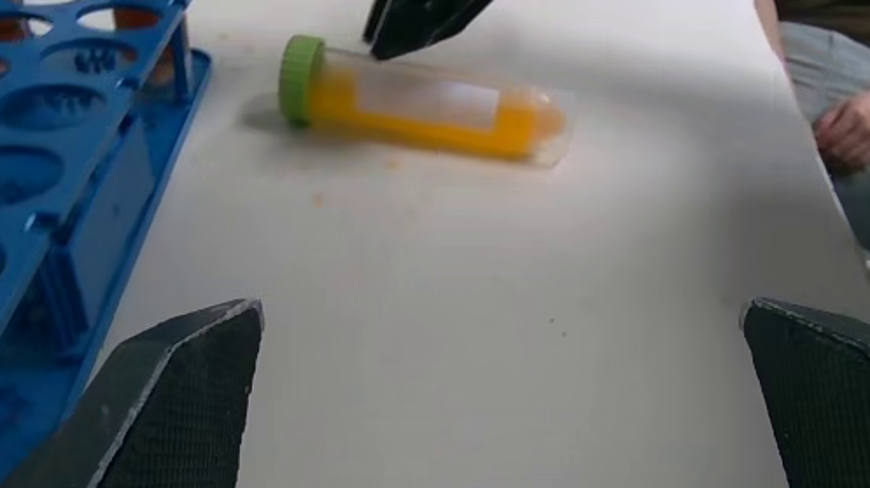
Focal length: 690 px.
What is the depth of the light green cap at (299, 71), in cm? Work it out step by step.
Actual size ~ 3.4 cm
Edge pixels: (289, 121), (307, 35)
Size in pixels = sqrt((307 - 289)**2 + (121 - 35)**2) = 88 px
Distance = focal length * actual size / size in pixels = 690 * 3.4 / 88 = 26.7 cm
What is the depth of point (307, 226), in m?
0.23
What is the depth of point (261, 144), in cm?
26.9
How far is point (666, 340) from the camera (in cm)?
20.4
